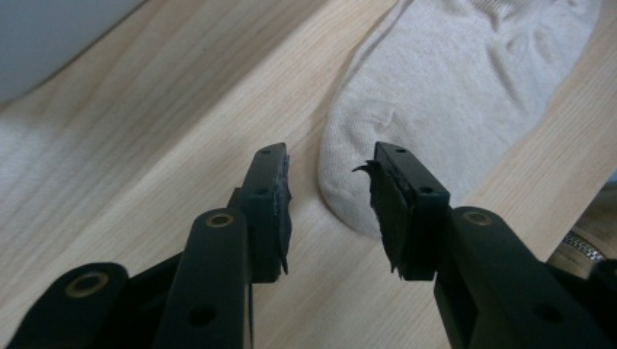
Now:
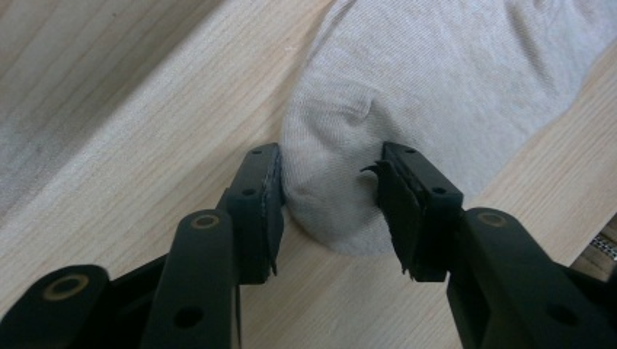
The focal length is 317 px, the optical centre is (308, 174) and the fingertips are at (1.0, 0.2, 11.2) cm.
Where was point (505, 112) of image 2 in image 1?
[490, 127]
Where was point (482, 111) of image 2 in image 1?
[472, 125]
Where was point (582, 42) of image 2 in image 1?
[543, 77]
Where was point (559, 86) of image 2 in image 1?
[528, 108]
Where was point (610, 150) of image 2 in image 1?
[574, 160]
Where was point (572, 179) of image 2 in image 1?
[547, 182]
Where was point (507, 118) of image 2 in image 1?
[491, 131]
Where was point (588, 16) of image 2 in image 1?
[547, 58]
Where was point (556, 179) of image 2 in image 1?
[534, 182]
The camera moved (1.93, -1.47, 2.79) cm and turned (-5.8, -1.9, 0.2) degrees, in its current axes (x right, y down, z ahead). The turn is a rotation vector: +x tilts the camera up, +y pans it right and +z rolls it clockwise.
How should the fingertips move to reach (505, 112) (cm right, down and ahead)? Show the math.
In image 1: (490, 127)
Lens distortion: small
With the camera's turn undone = (490, 127) rotated by (5.8, 1.9, -0.2) degrees = (508, 92)
Shift in y = 92 - 112 = -20 px
Pixels from centre = 92 - 174 = -82 px
Depth = (focal length · move down - pixels from centre · move ahead) / shift = (317 · (-1.47) - (-82) · 2.79) / (-20) = (-465.99 - (-228.78)) / (-20) = -237.21 / (-20) = 11.9 cm
Right of the camera = (x - centre x) · depth / focal length = (505 - 308) · 11.9 / 317 = 7.4 cm
Down from the camera = (y - centre y) · depth / focal length = (112 - 174) · 11.9 / 317 = -2.3 cm
Offset = (right, down, depth) - fingertips = (7.4, -2.3, 11.9) - (1.0, 0.2, 11.2) = (6.4, -2.5, 0.7) cm
Between the fingers? no
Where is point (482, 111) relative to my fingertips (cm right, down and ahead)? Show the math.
In image 1: (472, 125)
Lens distortion: small
With the camera's turn undone = (472, 125) rotated by (5.8, 1.9, -0.2) degrees = (489, 90)
Shift in y = 90 - 111 = -21 px
Pixels from centre = 90 - 174 = -84 px
Depth = (focal length · move down - pixels from centre · move ahead) / shift = (317 · (-1.47) - (-84) · 2.79) / (-21) = (-465.99 - (-234.36)) / (-21) = -231.63 / (-21) = 11.0 cm
Right of the camera = (x - centre x) · depth / focal length = (482 - 308) · 11.0 / 317 = 6.0 cm
Down from the camera = (y - centre y) · depth / focal length = (111 - 174) · 11.0 / 317 = -2.2 cm
Offset = (right, down, depth) - fingertips = (6.0, -2.2, 11.0) - (1.0, 0.2, 11.2) = (5.0, -2.4, -0.2) cm
Between the fingers? no
